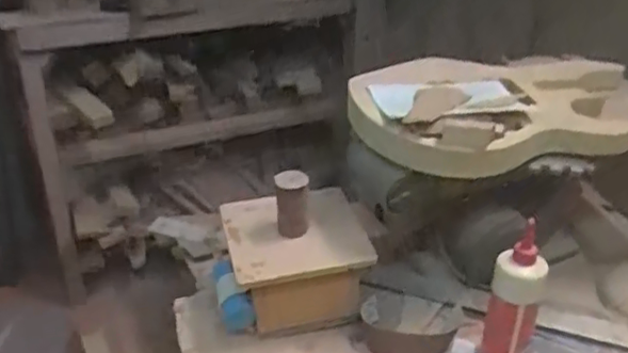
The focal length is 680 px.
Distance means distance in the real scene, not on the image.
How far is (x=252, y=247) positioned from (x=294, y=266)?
0.310 ft

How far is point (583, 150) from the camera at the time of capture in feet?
3.131

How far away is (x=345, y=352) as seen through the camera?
100.2cm

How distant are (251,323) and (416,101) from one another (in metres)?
0.406

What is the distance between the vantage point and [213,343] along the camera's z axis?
39.30 inches

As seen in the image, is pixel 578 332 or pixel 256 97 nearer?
pixel 578 332

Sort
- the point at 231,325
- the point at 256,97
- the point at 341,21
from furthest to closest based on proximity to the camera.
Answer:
the point at 256,97, the point at 341,21, the point at 231,325

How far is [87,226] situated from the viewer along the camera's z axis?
181.4 centimetres

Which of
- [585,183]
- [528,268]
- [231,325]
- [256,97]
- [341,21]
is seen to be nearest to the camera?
[528,268]

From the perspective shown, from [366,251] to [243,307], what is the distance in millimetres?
198

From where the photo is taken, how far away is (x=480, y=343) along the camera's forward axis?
1.003 metres

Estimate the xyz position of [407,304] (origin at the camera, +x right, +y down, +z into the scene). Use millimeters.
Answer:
(149, 203, 1080)

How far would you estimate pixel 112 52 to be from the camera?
1634 millimetres

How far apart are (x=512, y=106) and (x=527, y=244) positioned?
0.202m

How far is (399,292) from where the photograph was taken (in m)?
1.105

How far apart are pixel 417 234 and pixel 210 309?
0.364 m

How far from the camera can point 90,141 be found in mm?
1766

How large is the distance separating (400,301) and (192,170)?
49.04 inches

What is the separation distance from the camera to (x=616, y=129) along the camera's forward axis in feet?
3.193

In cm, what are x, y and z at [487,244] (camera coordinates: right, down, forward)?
(27.7, 10.9, 108.3)

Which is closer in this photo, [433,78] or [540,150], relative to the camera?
[540,150]

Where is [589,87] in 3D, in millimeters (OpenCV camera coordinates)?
(439, -141, 1090)

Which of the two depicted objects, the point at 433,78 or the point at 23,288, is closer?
the point at 433,78
